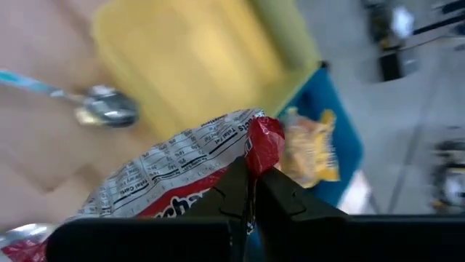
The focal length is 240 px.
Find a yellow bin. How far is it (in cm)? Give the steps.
Position in the image: (207, 58)
Edge pixels: (107, 69), (314, 69)
Size in the image = 314 - 107 = 207 px
True size ≈ 27.3 cm
Distance from the camera = focal length * true size / size in the image = 240 * 27.3 / 207 = 31.7 cm
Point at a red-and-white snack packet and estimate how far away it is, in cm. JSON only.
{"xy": [162, 181], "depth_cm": 11.0}
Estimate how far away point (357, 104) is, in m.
2.30
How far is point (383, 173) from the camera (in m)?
2.54
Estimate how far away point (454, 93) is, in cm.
420.0
